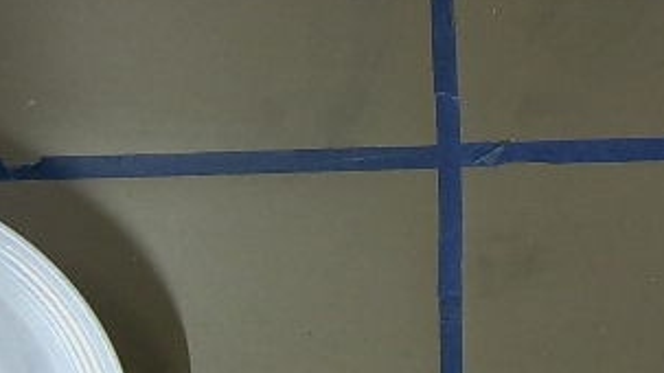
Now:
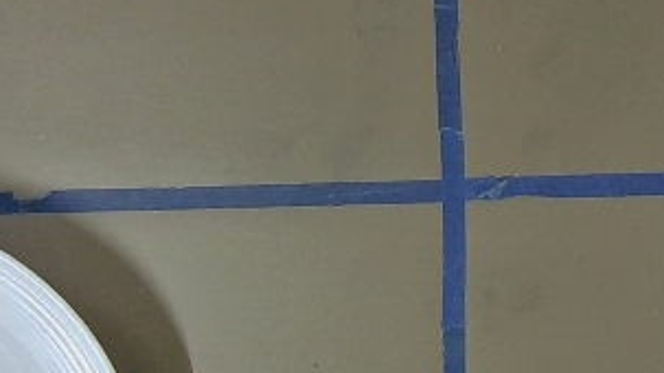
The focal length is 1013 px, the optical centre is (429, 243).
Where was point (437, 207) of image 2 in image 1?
[432, 173]
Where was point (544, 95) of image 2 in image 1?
[541, 59]
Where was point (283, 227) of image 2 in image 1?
[277, 193]
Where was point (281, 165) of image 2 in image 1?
[275, 131]
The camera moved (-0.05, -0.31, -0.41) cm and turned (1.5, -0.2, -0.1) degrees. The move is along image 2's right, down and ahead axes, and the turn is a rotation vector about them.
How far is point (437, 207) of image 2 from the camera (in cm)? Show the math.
Same point in image 1: (432, 173)
Lens distortion: small
With the camera's turn undone = (432, 173) rotated by (-1.5, 0.2, 0.1) degrees = (436, 200)
Parallax in y = 200 - 207 = -7 px, too small to triangulate
Depth by eye: about 43.7 cm
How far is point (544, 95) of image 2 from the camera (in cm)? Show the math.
Same point in image 1: (541, 59)
Lens distortion: small
With the camera's turn undone = (541, 59) rotated by (-1.5, 0.2, 0.1) degrees = (544, 86)
Parallax in y = 86 - 95 = -9 px, too small to triangulate
Depth by eye: about 42.5 cm
